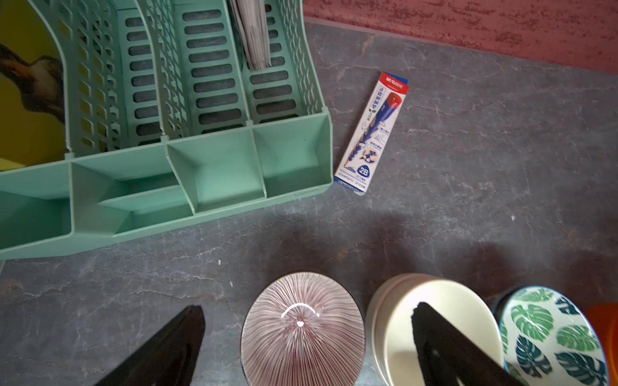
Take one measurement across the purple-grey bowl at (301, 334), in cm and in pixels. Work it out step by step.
True span ~ 11.2 cm
Edges: (242, 328), (364, 328)
Span in the image = 364 - 242 = 122 px
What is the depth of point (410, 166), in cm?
32.5
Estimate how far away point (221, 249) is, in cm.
27.2
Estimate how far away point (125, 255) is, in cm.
25.9
